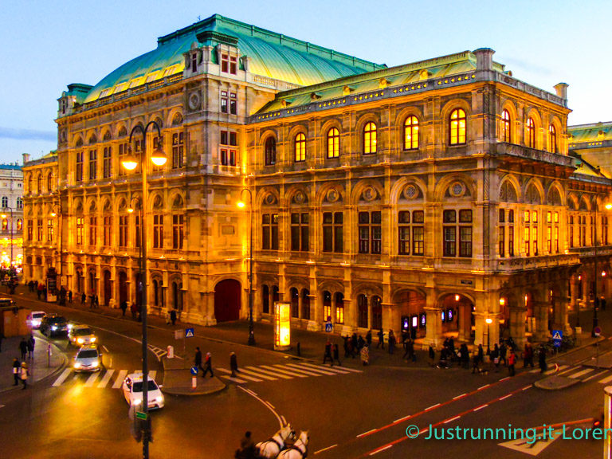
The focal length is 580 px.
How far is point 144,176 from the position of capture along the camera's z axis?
19.2 m

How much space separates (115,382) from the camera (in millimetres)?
31574

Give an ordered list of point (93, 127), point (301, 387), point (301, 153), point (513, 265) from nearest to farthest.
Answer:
point (301, 387) → point (513, 265) → point (301, 153) → point (93, 127)

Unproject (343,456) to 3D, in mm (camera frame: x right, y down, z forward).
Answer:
(1314, 7830, 20084)

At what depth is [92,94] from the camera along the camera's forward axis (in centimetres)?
6982

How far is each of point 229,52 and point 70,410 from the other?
35.0m

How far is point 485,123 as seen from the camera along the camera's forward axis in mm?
36101

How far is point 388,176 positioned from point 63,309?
123ft

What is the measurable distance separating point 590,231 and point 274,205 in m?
34.4

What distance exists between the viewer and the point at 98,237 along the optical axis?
209ft

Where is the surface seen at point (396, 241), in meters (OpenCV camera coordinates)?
(6.43, 0.87, 41.09)

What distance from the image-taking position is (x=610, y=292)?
62173 millimetres

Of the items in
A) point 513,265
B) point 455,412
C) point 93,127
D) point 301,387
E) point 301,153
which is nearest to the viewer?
point 455,412

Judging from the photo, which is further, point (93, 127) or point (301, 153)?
point (93, 127)

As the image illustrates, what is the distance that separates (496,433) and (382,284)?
19.8 meters

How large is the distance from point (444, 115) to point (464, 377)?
17.1 metres

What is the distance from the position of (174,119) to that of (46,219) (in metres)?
36.9

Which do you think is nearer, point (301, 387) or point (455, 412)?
point (455, 412)

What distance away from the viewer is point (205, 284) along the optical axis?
164 feet

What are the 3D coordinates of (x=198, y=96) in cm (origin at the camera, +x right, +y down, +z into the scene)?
(-941, -1167, 5152)

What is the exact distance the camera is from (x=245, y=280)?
52.8 m

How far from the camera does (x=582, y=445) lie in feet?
67.9

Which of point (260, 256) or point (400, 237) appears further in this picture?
point (260, 256)
